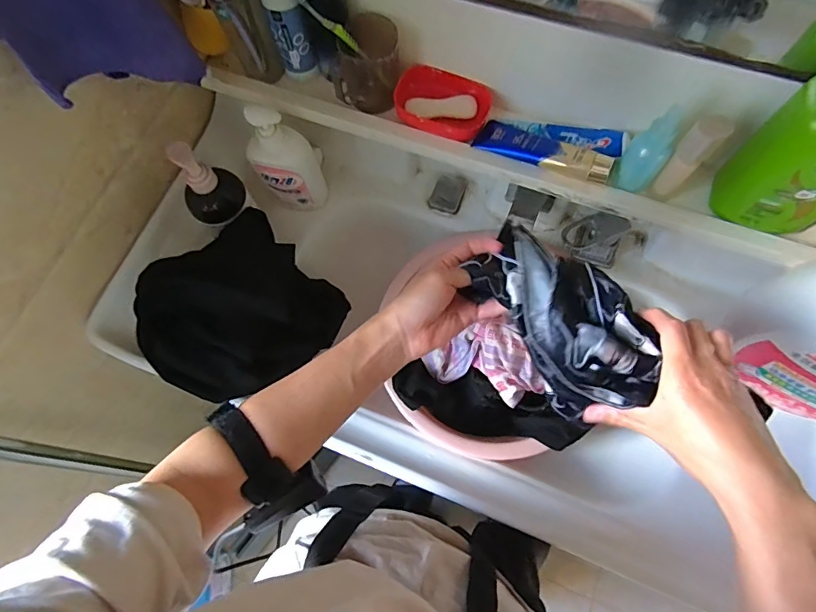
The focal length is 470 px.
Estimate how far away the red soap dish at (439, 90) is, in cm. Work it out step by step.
Edges: (395, 87), (486, 119)
True span: about 12.0 cm
Apparent span = sqrt((486 - 395)^2 + (119 - 87)^2) = 96 px
Depth = focal length * true span / apparent span = 470 * 12.0 / 96 = 58.8 cm
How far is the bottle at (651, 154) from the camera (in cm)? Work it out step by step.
Edges: (679, 106), (622, 190)
True span: about 10.7 cm
Apparent span = sqrt((679 - 622)^2 + (190 - 106)^2) = 102 px
Depth = focal length * true span / apparent span = 470 * 10.7 / 102 = 49.3 cm
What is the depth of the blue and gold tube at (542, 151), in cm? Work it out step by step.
Edges: (479, 132), (611, 171)
True span: about 16.0 cm
Apparent span = sqrt((611 - 479)^2 + (171 - 132)^2) = 138 px
Depth = focal length * true span / apparent span = 470 * 16.0 / 138 = 54.5 cm
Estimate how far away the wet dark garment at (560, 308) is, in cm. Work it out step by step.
Edges: (504, 224), (649, 406)
True span: about 19.7 cm
Apparent span = sqrt((649 - 504)^2 + (406 - 224)^2) = 233 px
Depth = focal length * true span / apparent span = 470 * 19.7 / 233 = 39.7 cm
